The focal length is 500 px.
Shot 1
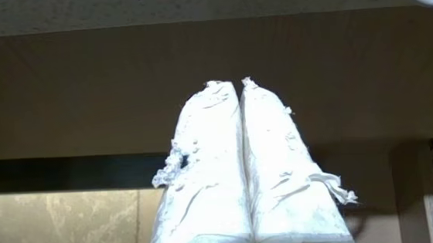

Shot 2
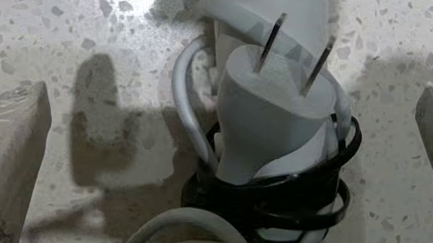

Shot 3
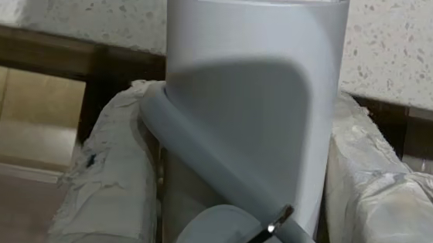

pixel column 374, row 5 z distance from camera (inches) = 13.6
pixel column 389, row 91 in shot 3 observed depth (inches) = 13.8
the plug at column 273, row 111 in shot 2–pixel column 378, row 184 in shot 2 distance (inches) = 3.7
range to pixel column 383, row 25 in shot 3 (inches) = 13.7
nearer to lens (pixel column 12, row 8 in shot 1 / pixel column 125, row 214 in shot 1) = pixel column 12, row 8 in shot 1
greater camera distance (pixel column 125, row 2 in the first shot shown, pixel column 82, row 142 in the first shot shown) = pixel column 82, row 142 in the first shot shown
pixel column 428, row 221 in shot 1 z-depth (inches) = 25.3
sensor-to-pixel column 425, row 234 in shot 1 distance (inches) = 25.7
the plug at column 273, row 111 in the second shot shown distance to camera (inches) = 5.5
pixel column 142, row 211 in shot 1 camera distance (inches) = 39.9
